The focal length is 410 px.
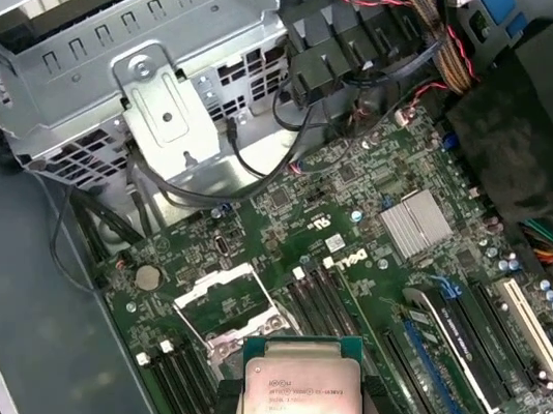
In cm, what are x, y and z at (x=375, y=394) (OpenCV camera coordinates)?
(3.3, 6.2, 13.1)

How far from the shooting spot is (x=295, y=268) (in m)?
0.31

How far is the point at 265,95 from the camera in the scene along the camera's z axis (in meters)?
0.35

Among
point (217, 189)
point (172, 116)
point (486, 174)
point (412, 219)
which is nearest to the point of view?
point (172, 116)

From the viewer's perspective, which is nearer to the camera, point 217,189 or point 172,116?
point 172,116

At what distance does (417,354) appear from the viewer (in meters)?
0.31

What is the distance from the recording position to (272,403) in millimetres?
142

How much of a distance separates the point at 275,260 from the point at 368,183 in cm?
9.7

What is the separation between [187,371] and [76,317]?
0.09 metres

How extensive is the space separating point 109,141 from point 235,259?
128 millimetres

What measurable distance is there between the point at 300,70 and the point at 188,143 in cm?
8.6

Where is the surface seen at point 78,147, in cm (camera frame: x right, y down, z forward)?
(-13.3, -4.0, 27.7)

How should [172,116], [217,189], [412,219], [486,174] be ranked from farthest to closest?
[217,189] > [412,219] > [486,174] > [172,116]

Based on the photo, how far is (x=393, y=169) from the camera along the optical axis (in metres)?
0.34

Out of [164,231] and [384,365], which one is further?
[164,231]

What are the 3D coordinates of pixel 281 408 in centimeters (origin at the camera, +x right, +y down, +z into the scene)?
(0.2, 7.1, 14.2)

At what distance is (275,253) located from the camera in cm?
32.9

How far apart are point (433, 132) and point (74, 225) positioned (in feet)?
1.00

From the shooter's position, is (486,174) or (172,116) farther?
(486,174)

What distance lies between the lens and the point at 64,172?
30.0 centimetres

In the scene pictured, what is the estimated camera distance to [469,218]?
1.084 ft

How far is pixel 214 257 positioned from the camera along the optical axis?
0.33 m

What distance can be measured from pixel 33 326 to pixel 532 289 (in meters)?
0.35
